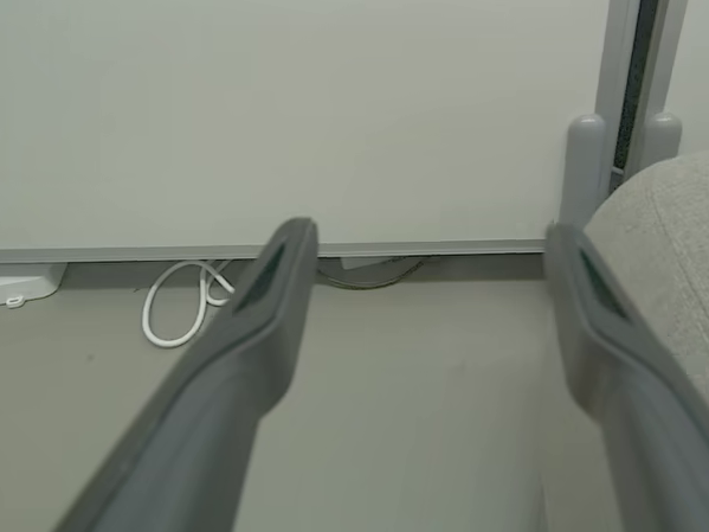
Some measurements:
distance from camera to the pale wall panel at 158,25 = 57 cm
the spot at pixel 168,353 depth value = 71 cm
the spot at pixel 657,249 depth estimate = 26 cm
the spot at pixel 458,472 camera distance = 55 cm
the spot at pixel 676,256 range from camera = 25 cm
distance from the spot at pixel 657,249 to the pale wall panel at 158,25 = 51 cm
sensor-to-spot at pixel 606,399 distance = 8 cm
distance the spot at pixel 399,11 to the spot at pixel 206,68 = 20 cm
